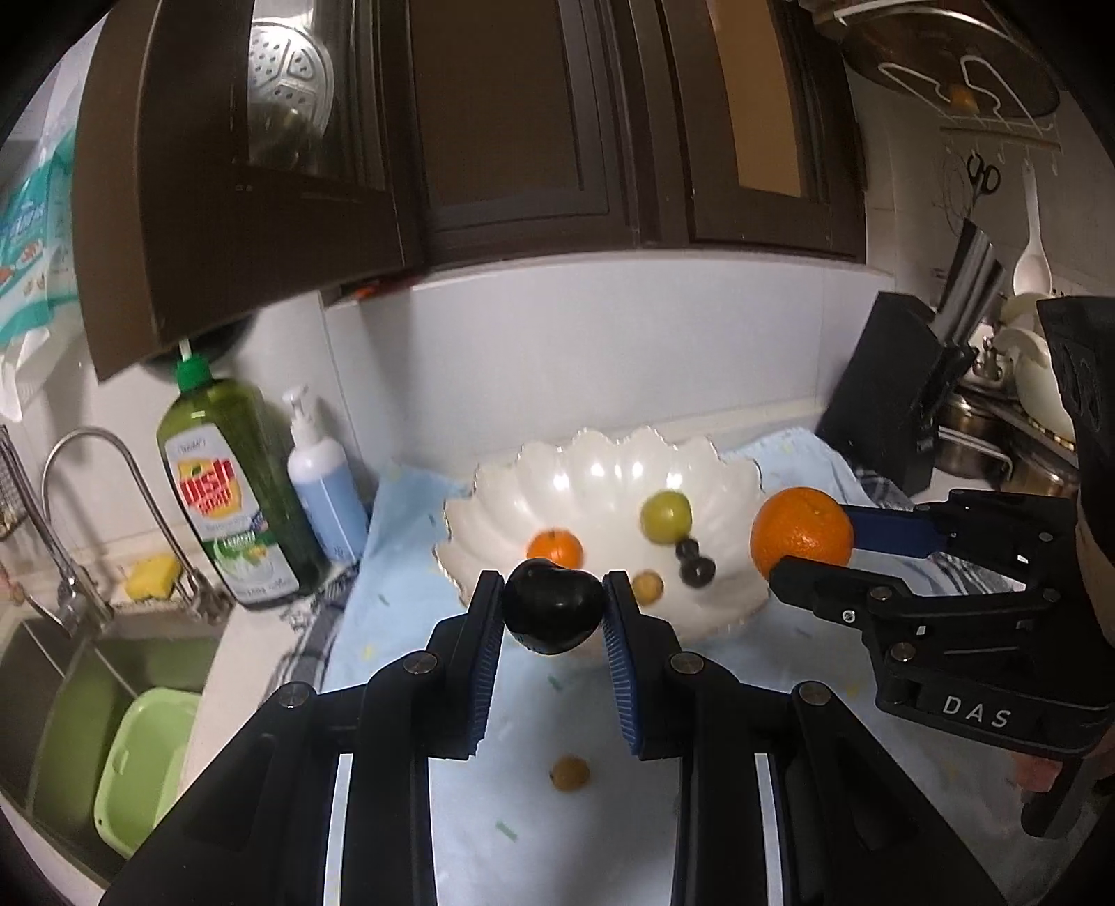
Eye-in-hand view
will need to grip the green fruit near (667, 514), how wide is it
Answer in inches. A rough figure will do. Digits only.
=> 2
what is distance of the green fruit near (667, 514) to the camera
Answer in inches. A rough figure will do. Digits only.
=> 14
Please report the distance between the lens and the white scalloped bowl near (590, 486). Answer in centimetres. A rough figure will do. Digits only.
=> 44
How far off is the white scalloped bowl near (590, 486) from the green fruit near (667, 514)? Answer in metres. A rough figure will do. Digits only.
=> 0.10
